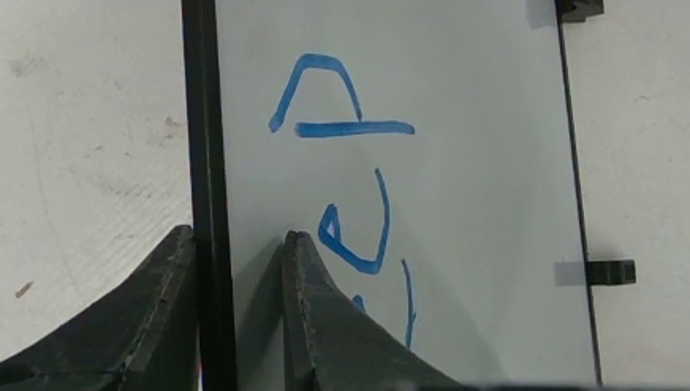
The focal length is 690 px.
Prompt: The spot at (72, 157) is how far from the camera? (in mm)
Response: The camera is 377 millimeters from the spot at (72, 157).

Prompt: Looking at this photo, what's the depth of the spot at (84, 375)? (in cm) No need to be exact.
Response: 7 centimeters or so.

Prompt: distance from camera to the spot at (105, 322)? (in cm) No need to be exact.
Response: I'd say 9 centimeters.

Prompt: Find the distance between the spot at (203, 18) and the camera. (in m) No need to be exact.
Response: I'd estimate 0.13 meters.

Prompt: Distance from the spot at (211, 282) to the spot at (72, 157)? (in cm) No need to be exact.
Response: Looks like 28 centimeters.

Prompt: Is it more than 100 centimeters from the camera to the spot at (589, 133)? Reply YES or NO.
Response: NO.

